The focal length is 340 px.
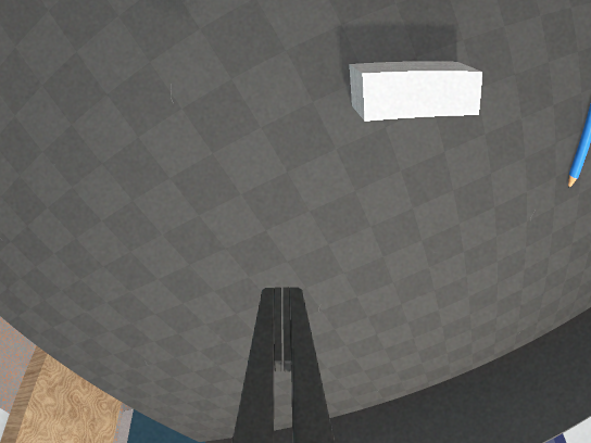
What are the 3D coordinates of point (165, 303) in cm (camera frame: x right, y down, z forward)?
(-13.0, 8.2, 31.7)

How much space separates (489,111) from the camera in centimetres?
22.4

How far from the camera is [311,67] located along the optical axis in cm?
20.2

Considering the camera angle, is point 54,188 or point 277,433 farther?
point 277,433

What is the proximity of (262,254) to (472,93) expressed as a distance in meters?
0.205

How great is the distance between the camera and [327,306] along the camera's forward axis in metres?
0.335

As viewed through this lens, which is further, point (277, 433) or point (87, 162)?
point (277, 433)

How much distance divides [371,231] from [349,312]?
10.5 centimetres

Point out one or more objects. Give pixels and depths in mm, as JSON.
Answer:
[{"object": "block", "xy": [414, 89], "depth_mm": 182}, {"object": "marker", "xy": [586, 138], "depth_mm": 229}]

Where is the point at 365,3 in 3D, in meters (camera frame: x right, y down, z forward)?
(0.045, -0.135, 0.178)

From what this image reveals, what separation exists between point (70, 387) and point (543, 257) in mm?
1390

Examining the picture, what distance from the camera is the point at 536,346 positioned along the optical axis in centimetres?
46.3

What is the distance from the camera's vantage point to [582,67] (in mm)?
199

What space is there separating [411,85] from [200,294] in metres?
0.255

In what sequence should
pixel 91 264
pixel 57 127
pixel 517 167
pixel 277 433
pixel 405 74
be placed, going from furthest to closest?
pixel 277 433 → pixel 91 264 → pixel 517 167 → pixel 57 127 → pixel 405 74

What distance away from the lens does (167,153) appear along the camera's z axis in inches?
8.93

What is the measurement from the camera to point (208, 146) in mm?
227

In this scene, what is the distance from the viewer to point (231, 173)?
241 millimetres
